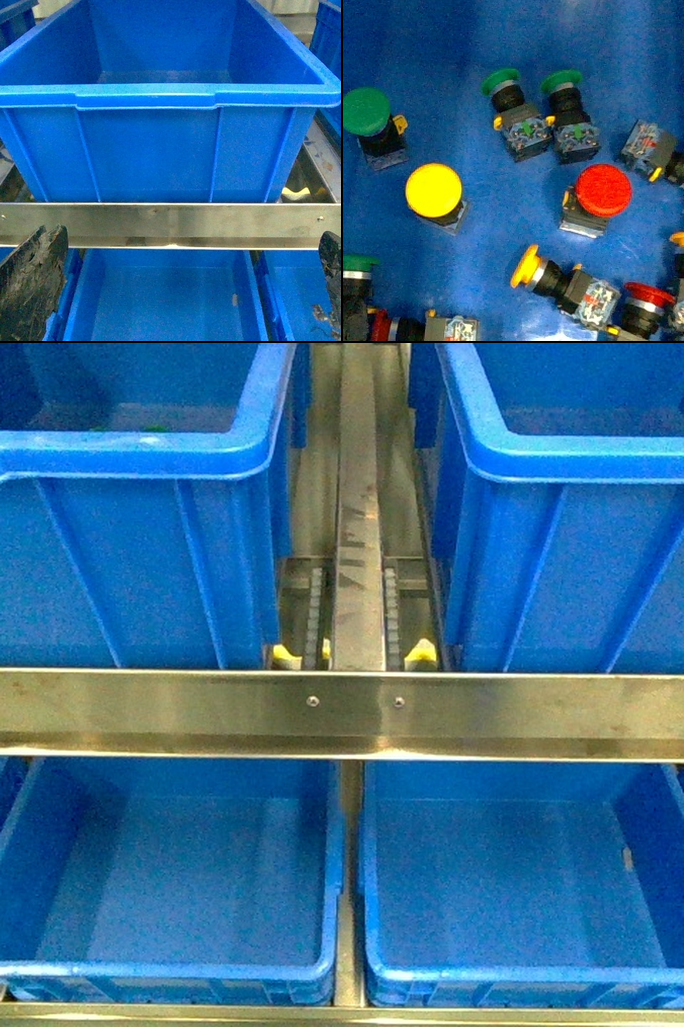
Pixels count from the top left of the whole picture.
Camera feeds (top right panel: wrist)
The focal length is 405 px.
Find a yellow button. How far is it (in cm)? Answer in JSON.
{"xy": [434, 189], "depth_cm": 27.2}
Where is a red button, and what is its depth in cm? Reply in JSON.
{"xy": [603, 189], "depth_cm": 27.5}
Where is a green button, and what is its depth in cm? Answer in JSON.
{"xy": [363, 111], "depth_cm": 28.5}
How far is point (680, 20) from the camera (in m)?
0.400
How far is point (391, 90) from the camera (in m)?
0.379
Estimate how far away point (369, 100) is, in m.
0.288
